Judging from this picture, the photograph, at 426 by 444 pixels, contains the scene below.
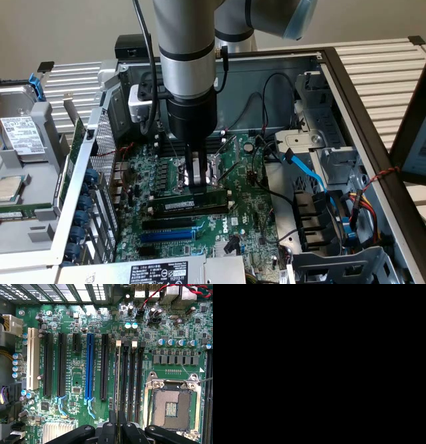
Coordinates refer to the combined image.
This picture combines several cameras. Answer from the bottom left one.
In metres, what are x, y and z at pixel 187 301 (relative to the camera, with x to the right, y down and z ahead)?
(0.097, -0.076, 0.153)

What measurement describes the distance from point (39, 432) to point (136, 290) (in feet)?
0.80

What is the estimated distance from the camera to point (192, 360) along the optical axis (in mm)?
174

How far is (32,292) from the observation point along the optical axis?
16.2cm

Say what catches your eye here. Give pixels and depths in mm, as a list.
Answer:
- ram (116, 383): 185 mm
- socket (171, 407): 181 mm

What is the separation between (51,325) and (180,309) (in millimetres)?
184

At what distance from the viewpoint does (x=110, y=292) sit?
15.6 cm

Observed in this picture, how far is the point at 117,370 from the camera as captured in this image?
0.19 meters

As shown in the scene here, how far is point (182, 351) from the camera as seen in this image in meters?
0.18

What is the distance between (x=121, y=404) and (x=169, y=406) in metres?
0.07

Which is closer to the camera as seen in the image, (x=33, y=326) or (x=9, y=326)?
(x=9, y=326)

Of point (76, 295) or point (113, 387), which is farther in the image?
point (113, 387)

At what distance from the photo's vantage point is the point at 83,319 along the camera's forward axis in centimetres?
18.8

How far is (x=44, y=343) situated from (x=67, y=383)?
68 mm

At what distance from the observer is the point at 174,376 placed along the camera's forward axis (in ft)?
0.59

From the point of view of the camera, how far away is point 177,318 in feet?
0.58

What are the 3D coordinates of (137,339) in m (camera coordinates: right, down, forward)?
(0.043, -0.036, 0.179)
